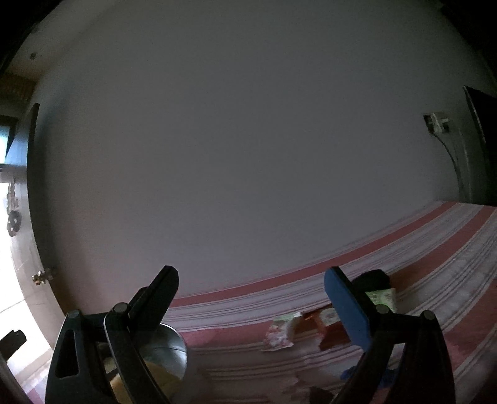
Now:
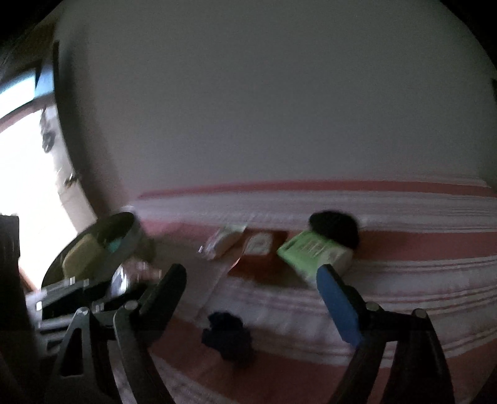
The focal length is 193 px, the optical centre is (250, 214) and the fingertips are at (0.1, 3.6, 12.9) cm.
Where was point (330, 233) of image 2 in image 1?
[375, 286]
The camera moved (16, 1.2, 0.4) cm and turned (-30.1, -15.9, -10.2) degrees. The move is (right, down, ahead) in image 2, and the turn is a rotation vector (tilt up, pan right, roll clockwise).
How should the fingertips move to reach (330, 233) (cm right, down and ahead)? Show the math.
Same point in image 1: (375, 286)
Lens distortion: too large to triangulate
Depth by eye: about 19.3 cm
Right of the camera: about 8.5 cm
Down from the camera: about 2.0 cm
Offset = (right, down, depth) - fingertips = (8.5, 2.0, 19.3) - (0.1, 3.6, 12.9) = (8.4, -1.6, 6.4) cm
Between the fingers? no
